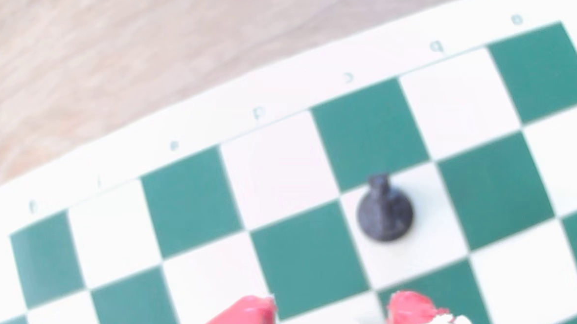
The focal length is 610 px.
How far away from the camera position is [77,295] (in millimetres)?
242

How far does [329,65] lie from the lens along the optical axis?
242 mm

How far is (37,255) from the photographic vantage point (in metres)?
0.250

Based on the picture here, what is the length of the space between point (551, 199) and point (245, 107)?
4.98 inches

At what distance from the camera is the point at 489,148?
222mm

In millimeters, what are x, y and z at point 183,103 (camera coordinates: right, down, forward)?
(-45, -25, 251)

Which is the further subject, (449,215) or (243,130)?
(243,130)

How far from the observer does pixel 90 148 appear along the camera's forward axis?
25.5 centimetres

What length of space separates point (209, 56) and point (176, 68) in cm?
1.5

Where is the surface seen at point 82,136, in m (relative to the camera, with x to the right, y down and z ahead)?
(-0.094, -0.012, 0.258)

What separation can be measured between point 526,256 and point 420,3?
11.3cm

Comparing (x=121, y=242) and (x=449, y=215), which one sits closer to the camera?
(x=449, y=215)

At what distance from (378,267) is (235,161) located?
2.75 inches

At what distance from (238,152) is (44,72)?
11.4 cm

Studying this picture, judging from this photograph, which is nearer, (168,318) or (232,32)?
(168,318)

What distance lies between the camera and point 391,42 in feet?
0.784

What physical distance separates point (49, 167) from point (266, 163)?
0.104 m

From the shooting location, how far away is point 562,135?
21.7 centimetres

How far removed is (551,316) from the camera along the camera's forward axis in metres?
0.203

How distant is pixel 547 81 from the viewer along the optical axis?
0.732ft

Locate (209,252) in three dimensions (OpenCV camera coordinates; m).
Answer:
(-0.031, 0.035, 0.234)
